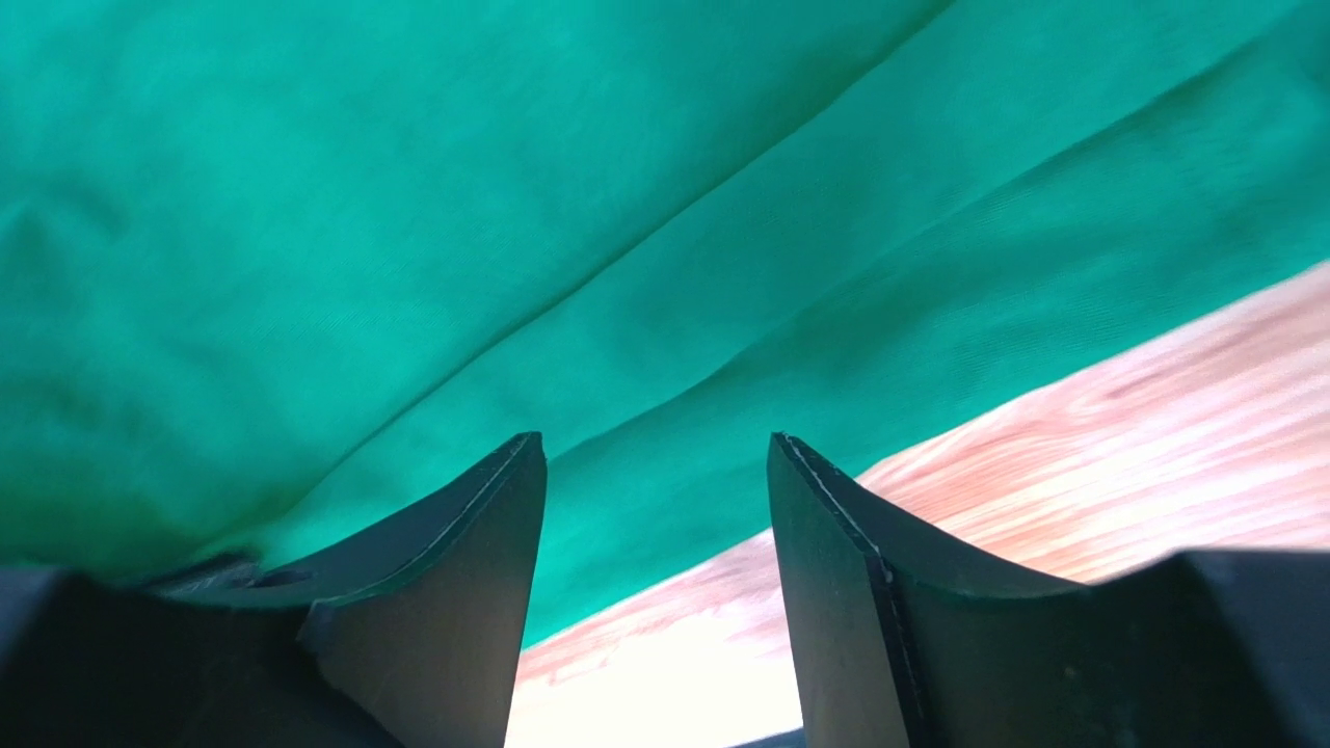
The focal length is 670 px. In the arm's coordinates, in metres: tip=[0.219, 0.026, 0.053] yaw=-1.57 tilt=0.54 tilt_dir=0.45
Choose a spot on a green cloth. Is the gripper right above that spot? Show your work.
Green cloth: pixel (658, 230)
Spot straight below the gripper: (684, 393)
Offset right in the image ≈ -0.009 m
Offset up in the image ≈ 0.041 m
Image right, in the arm's axes = (cos(yaw), sin(yaw)) = (cos(-1.57), sin(-1.57)) = (0.001, -1.000)
Image up, in the arm's axes = (-sin(yaw), cos(yaw)) = (1.000, 0.001)
Move = offset right × image right + offset up × image up = -0.009 × (0.001, -1.000) + 0.041 × (1.000, 0.001) = (0.041, 0.009) m
Goal = tip + move = (0.219, 0.026) + (0.041, 0.009) = (0.260, 0.035) m
Distance to move = √(0.041² + 0.009²) = 0.042 m
Lined up (within 0.02 m)? 0.042 ≥ 0.02, so no
